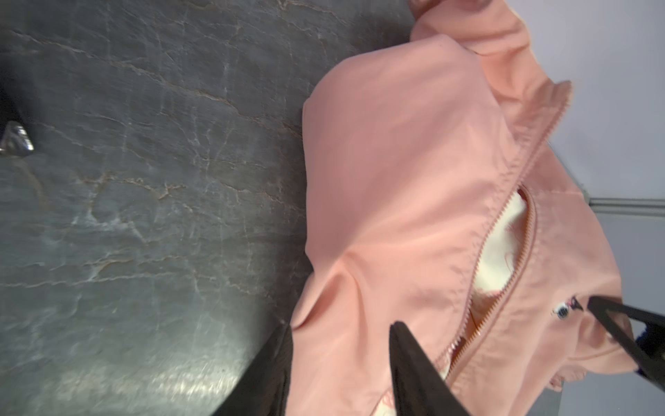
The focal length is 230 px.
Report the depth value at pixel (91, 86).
Around 13.6 cm.
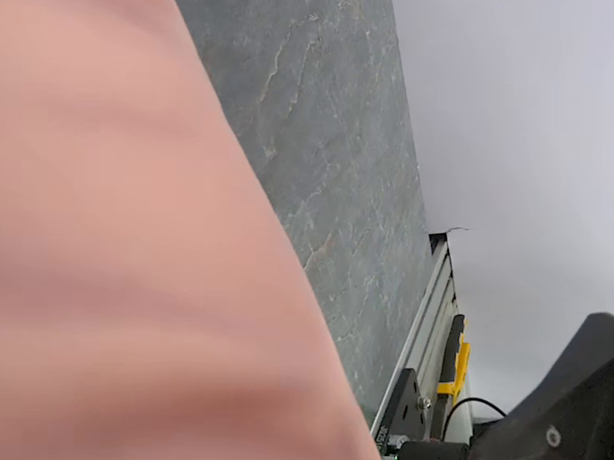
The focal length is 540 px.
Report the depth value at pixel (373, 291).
Around 40.9 cm.
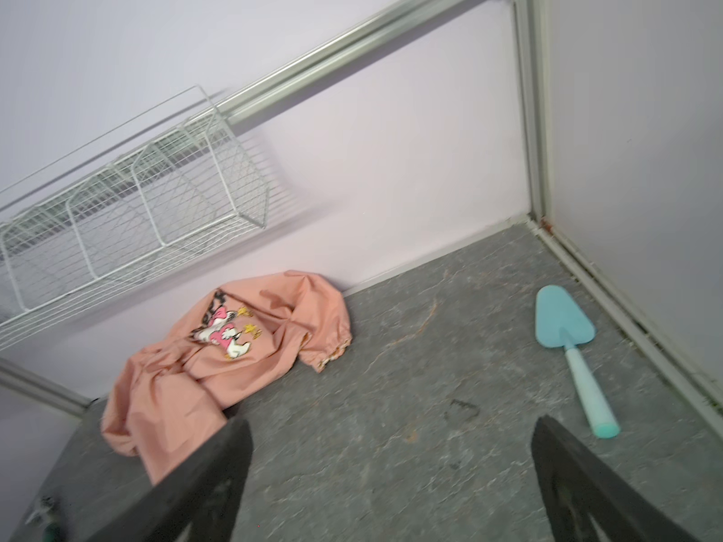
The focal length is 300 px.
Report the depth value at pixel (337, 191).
Around 57.2 cm.
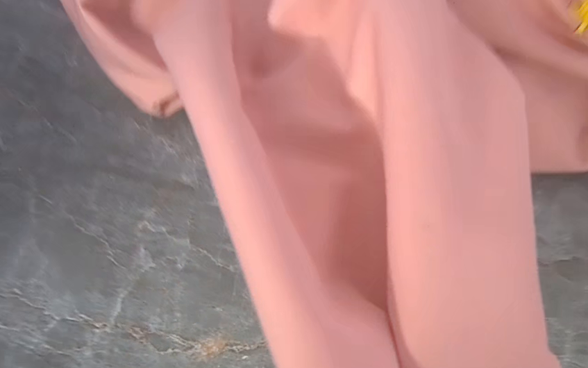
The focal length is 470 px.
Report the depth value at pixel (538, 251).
Around 27.1 cm.
